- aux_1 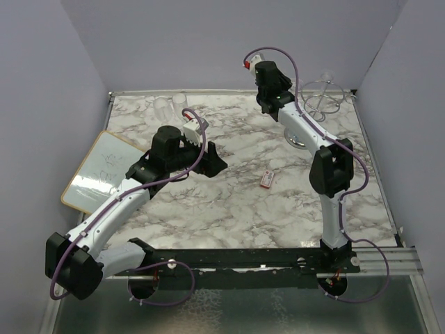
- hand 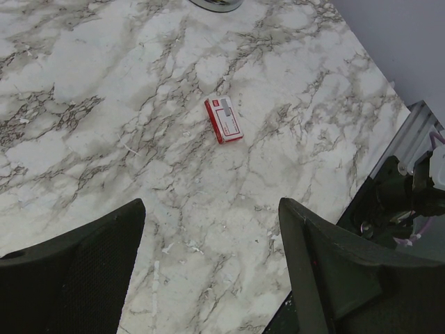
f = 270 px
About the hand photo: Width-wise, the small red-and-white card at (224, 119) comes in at 3.8 cm.
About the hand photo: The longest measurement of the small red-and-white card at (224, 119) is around 7.0 cm.
